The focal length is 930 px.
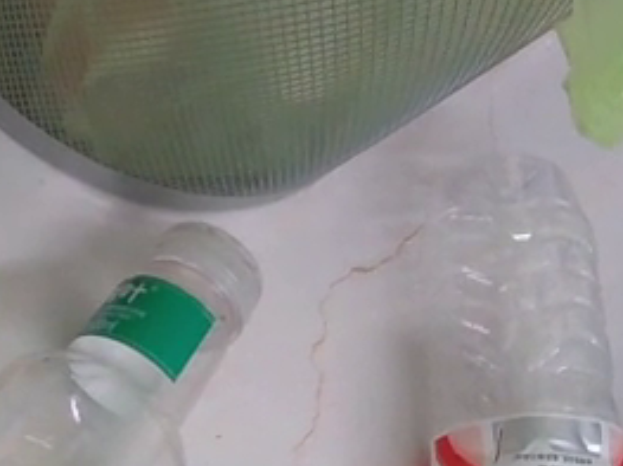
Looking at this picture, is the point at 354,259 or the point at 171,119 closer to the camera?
the point at 171,119

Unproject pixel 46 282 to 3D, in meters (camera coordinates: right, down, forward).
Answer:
(-0.089, 0.017, 0.309)

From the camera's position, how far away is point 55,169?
326 millimetres

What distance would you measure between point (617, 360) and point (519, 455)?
14.5 cm

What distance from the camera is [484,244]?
0.368 m

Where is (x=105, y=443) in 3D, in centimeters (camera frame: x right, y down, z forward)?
(-5.5, 5.6, 25.1)

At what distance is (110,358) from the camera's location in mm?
261

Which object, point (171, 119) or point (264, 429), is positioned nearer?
point (171, 119)

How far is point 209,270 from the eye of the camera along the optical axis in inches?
11.48

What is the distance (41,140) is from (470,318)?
0.563 ft

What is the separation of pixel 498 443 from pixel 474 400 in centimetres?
1.8

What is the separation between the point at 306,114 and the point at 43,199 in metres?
0.099

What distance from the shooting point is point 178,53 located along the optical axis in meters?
0.258

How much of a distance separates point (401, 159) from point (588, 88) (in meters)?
0.192

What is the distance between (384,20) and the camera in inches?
9.22

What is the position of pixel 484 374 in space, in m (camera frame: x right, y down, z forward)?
(0.060, 0.049, 0.339)

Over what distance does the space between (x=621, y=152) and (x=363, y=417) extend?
0.793 ft

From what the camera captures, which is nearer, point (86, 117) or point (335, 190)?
point (86, 117)

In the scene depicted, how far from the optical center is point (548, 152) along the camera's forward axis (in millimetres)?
480

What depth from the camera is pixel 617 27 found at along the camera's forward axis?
205 mm

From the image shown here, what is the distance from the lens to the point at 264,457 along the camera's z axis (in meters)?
0.329

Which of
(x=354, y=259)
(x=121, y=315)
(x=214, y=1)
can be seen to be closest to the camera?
(x=214, y=1)

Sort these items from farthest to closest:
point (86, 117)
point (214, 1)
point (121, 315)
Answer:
point (86, 117)
point (121, 315)
point (214, 1)
